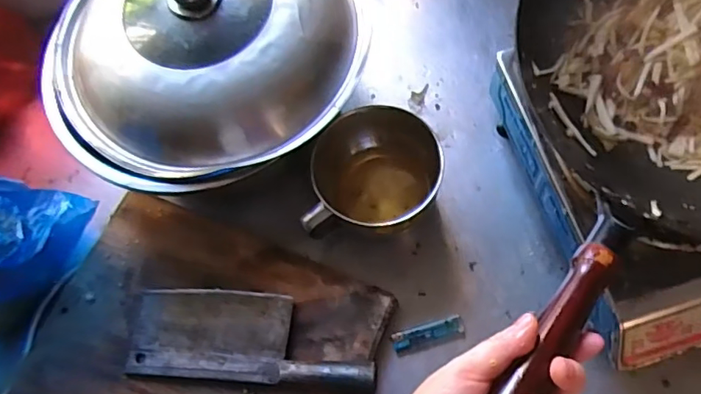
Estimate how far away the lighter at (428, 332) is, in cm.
60.7
